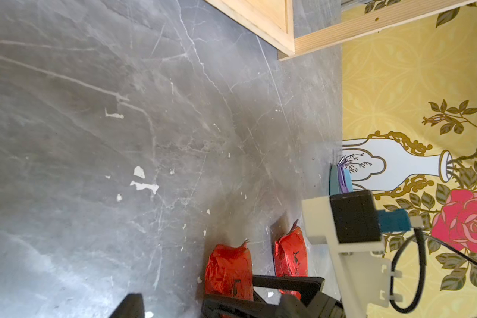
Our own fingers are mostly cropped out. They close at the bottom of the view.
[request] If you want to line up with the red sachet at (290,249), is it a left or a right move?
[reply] right
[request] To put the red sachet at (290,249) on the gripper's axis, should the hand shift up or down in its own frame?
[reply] down
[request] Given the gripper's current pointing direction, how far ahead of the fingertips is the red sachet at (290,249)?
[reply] 17.9 cm
